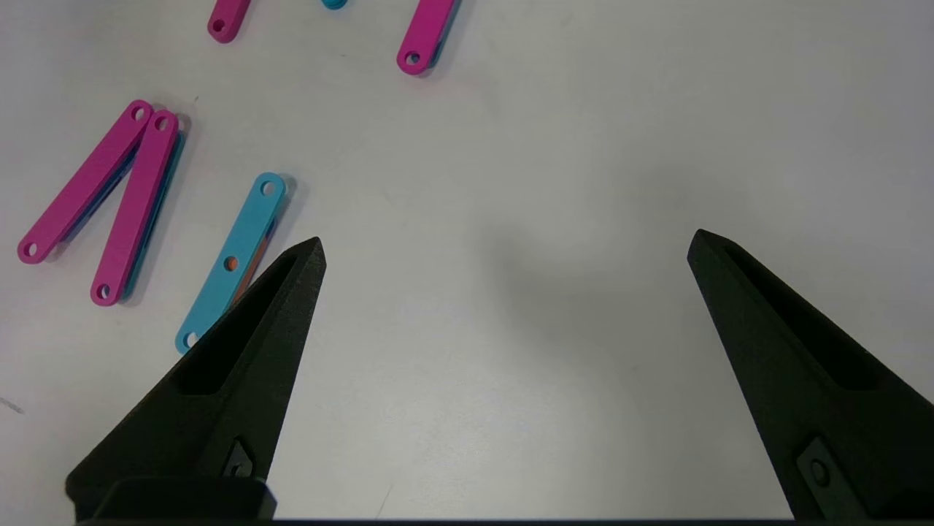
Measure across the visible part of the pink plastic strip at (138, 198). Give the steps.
Real size ≈ 12.9 cm
Edge pixels: (102, 305), (168, 111)
Size in pixels = √((168 - 102)² + (305 - 111)²) = 205 px
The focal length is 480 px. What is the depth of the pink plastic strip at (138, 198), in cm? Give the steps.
Distance from the camera = focal length × real size / size in pixels = 480 × 12.9 / 205 = 30.2 cm
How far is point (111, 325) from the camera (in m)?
0.301
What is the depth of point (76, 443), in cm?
29.3
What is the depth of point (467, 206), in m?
0.276
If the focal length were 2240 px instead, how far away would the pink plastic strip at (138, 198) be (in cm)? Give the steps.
Distance from the camera = focal length × real size / size in pixels = 2240 × 12.9 / 205 = 141.0 cm
